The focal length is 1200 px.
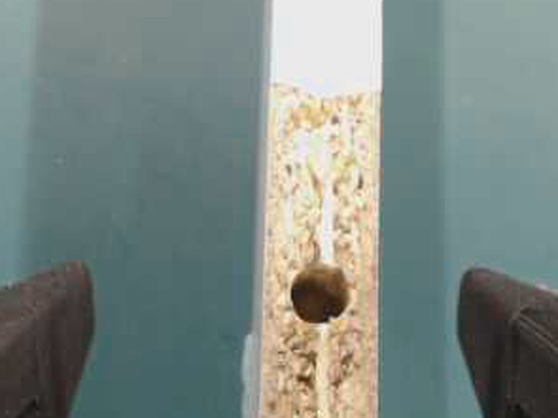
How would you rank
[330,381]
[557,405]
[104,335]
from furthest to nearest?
[104,335] > [330,381] > [557,405]

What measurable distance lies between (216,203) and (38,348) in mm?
91

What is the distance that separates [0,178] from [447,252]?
3.20 inches

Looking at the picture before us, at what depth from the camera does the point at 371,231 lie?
16.3 cm

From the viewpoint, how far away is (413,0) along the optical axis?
230 mm

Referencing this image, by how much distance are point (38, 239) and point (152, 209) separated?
0.021m

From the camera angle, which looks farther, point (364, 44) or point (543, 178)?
point (543, 178)

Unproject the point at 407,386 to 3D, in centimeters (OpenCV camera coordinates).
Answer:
(2.3, 3.1, 21.1)

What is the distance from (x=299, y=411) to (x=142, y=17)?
3.85 inches

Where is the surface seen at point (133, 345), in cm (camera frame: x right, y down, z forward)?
(-2.5, 2.4, 21.0)

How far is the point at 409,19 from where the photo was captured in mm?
229

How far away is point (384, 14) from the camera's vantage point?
0.229 m

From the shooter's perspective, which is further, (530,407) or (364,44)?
(364,44)

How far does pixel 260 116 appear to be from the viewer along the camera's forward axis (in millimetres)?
222

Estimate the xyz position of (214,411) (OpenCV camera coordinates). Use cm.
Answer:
(-1.1, 3.5, 20.8)

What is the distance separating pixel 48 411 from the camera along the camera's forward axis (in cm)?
13.7

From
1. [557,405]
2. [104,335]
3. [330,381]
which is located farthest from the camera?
[104,335]

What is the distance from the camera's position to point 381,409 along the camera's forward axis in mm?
210

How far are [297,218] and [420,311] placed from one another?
5.9 centimetres

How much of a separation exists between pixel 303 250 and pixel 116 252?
61mm

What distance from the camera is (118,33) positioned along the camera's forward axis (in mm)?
224

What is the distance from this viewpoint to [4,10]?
0.734 feet
